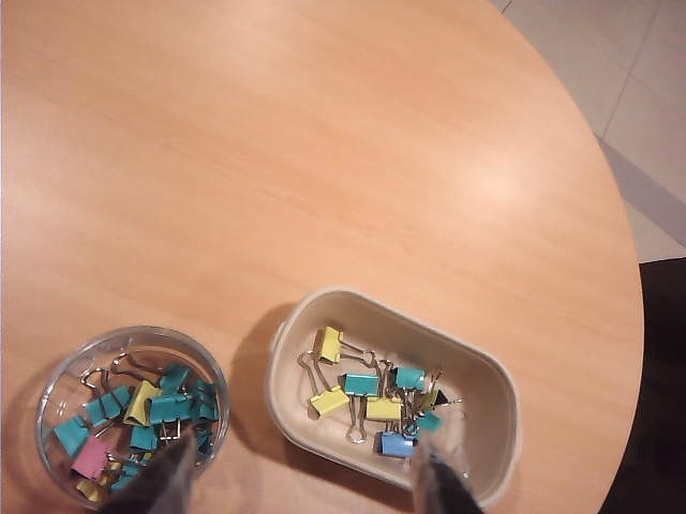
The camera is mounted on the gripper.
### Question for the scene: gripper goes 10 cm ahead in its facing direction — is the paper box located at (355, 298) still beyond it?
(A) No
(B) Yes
B

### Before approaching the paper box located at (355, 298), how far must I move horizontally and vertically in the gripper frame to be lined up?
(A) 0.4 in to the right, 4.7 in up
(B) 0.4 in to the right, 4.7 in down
B

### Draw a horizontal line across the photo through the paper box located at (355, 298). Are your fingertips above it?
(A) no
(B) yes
A

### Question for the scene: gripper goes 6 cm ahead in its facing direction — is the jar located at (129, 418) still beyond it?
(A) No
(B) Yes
B

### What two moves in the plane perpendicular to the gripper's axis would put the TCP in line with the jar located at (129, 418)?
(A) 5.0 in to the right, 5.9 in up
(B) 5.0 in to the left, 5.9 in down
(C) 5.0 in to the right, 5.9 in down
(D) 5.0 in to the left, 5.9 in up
B

